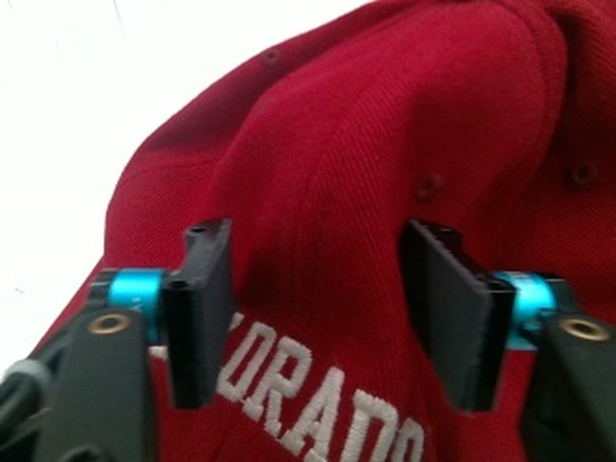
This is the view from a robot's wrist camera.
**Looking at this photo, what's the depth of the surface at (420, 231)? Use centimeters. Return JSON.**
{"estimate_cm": 9.6}

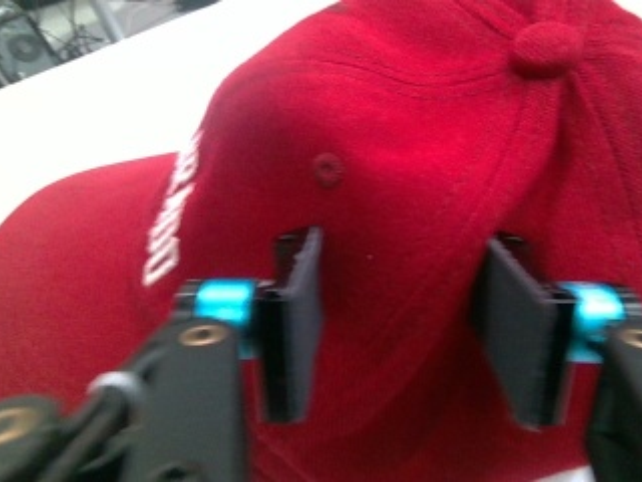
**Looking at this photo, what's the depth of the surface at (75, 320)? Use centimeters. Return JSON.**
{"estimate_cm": 15.3}

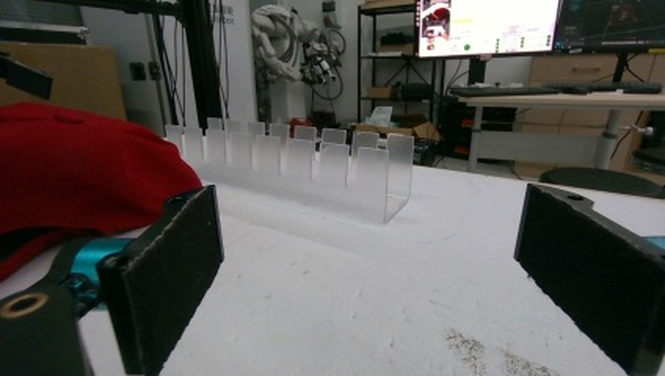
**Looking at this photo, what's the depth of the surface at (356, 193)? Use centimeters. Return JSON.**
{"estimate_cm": 30.4}

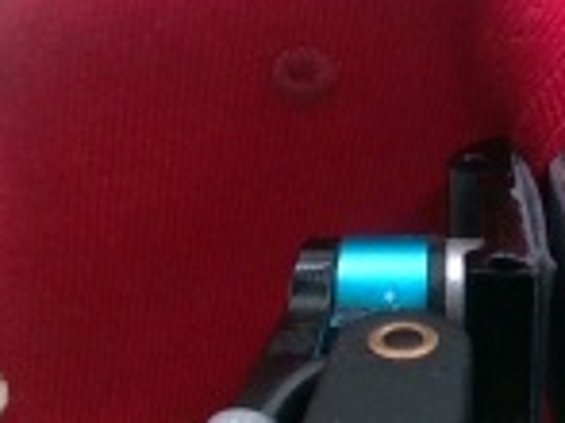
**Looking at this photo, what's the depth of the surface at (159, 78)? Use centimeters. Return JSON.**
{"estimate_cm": 11.5}

